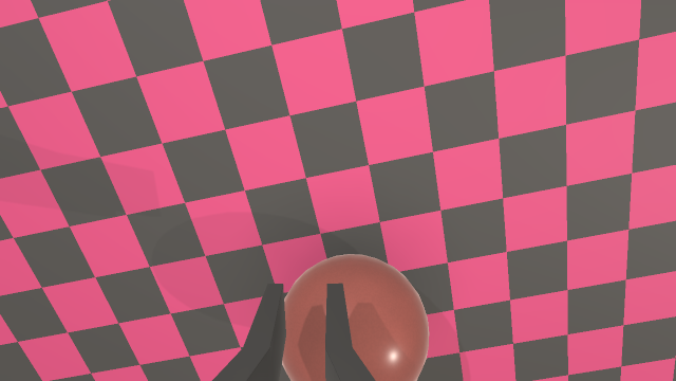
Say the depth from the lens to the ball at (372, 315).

The ball at (372, 315) sits about 150 millimetres away.

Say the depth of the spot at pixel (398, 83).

The spot at pixel (398, 83) sits about 173 millimetres away.

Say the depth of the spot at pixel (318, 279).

The spot at pixel (318, 279) sits about 164 millimetres away.

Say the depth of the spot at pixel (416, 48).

The spot at pixel (416, 48) sits about 168 millimetres away.

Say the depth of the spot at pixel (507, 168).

The spot at pixel (507, 168) sits about 187 millimetres away.

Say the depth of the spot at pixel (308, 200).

The spot at pixel (308, 200) sits about 192 millimetres away.

